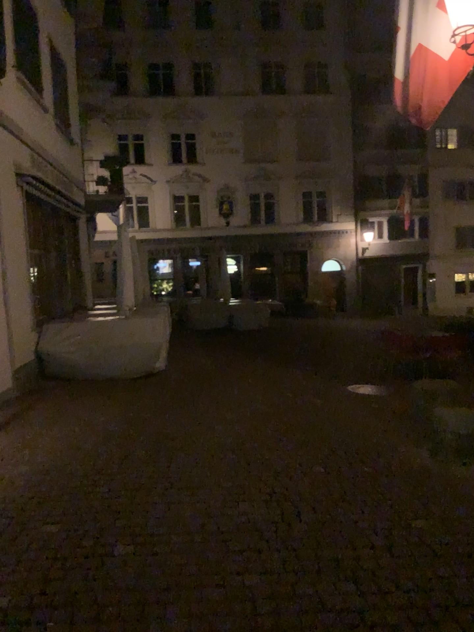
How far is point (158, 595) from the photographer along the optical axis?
8.21ft

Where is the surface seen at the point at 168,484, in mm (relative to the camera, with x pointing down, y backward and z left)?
(1272, -3848, 496)

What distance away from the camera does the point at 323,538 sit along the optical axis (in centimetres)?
304

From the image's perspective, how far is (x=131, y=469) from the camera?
414cm

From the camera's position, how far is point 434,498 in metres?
3.56

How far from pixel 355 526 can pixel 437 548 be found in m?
0.48

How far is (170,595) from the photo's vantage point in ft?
8.20

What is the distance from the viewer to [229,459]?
4.38m

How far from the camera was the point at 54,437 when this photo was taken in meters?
4.97

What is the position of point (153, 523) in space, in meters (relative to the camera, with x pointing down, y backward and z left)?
(1.31, -3.23, 0.51)

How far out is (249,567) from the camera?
8.93 feet

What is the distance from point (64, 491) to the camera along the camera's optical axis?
147 inches

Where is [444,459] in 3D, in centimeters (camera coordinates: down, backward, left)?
(120, -424, -167)

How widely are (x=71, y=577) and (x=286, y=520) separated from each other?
1.28 m
